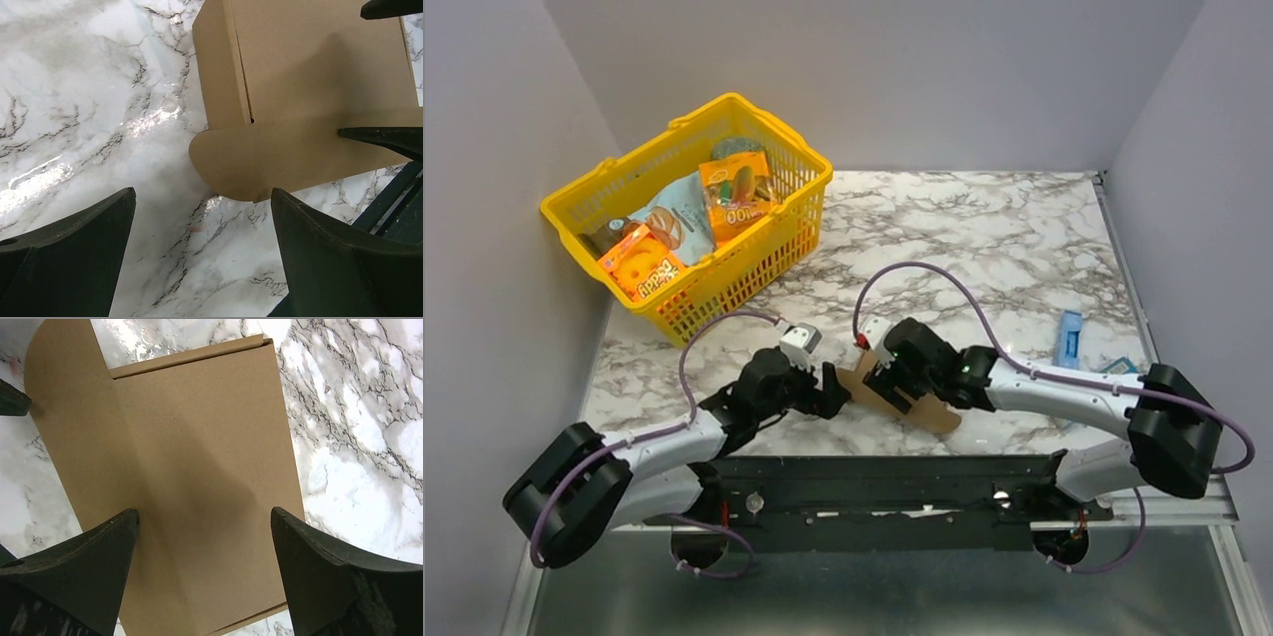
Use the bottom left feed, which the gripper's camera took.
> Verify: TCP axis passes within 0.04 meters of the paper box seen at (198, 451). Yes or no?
Yes.
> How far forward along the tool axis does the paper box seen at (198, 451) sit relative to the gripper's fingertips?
0.029 meters.
